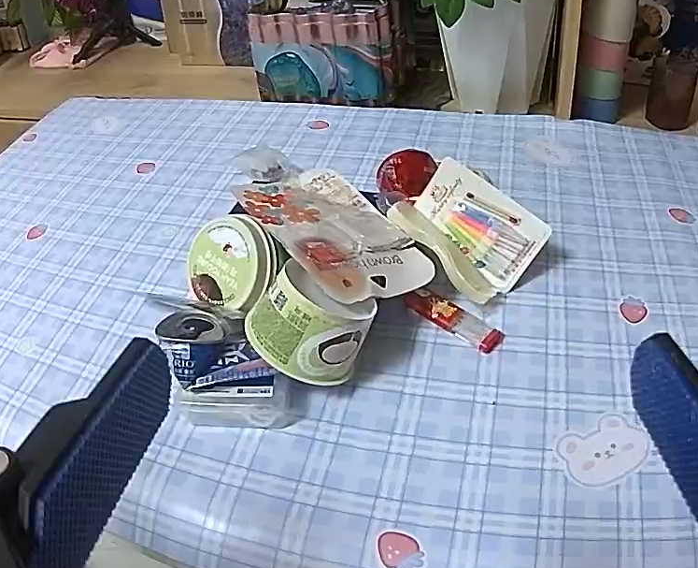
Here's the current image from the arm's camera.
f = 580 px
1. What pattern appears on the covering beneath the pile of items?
The covering bears a blue and white checked pattern with scattered strawberry and bear illustrations.
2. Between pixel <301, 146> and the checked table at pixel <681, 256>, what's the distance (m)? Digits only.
0.443
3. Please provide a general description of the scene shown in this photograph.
A pile of assorted containers, packaging and other small items lies on a covered table, with the two jaws of a gripper visible at the left and right edges. Behind the table, a wooden surface holds a white planter and various other objects.
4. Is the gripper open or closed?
The gripper is open, as its two jaws are widely separated.
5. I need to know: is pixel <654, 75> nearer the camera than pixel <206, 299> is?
no
